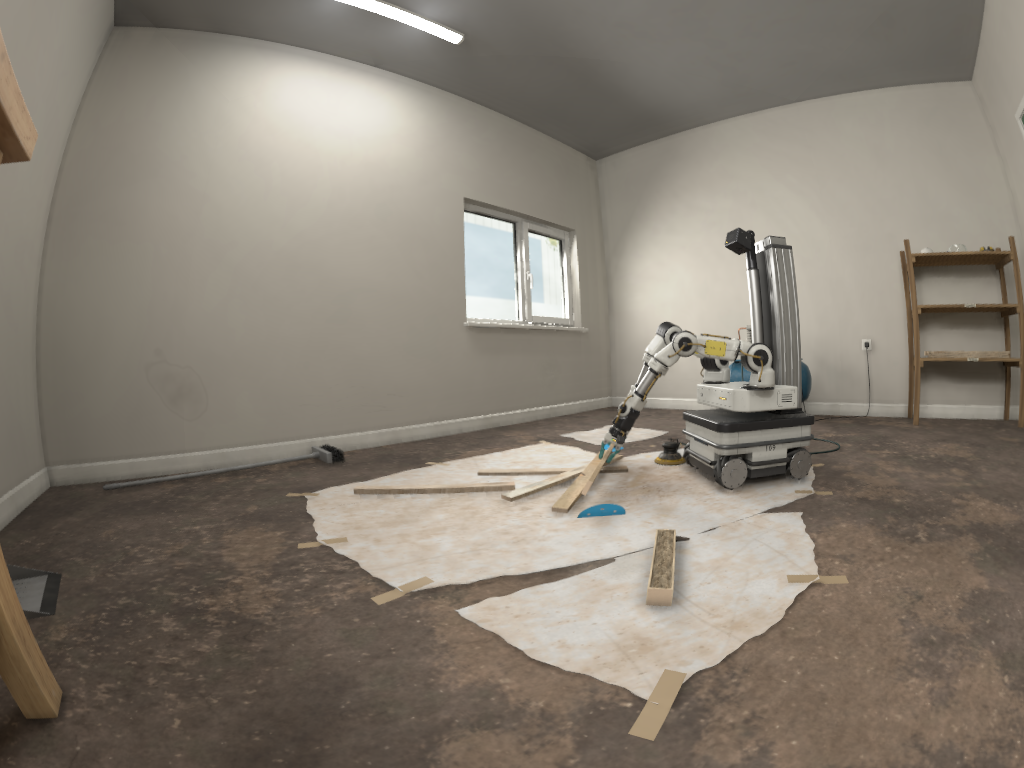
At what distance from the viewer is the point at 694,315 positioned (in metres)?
3.509

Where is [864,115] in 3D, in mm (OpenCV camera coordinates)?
(2887, -2199, 2041)

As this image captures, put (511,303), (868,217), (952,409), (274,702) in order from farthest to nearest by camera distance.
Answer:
(511,303) > (868,217) > (952,409) > (274,702)

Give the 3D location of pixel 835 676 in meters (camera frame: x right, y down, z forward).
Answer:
(0.482, 0.436, 0.380)

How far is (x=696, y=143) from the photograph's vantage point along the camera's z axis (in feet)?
10.669

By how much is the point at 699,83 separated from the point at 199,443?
4.228 m

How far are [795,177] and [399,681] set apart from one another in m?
3.967

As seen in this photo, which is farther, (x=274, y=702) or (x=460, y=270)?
(x=460, y=270)

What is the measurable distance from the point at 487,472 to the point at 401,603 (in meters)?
1.010

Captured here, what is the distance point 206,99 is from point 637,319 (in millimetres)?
3983

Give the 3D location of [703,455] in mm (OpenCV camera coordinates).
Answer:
(730, 273, 1467)

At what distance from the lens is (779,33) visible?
5.607 feet

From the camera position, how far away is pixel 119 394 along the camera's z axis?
56.75 inches

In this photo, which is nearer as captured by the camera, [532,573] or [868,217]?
[532,573]

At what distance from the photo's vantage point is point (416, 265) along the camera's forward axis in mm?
2671

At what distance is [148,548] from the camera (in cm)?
82.1

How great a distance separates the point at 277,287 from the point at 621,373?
3.227 metres

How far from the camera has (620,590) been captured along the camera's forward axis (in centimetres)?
77.1

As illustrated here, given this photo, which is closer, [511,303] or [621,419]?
[621,419]

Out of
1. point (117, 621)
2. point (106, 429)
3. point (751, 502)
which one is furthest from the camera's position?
point (106, 429)

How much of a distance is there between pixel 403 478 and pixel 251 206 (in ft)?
5.687

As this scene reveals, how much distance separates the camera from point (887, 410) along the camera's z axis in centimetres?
227.4

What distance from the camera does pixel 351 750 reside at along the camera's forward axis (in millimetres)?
358
